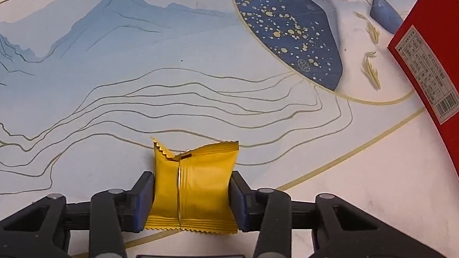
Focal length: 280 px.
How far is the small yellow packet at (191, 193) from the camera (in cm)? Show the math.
Physical size: about 4.5 cm
Endpoints: (191, 230), (193, 149)
Size in pixels = sqrt((193 - 191)^2 + (230 - 149)^2) = 81 px
Depth = focal length * physical size / size in pixels = 280 * 4.5 / 81 = 15.6 cm
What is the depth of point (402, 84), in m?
0.224
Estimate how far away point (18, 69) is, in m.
0.211
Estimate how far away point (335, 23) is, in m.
0.259
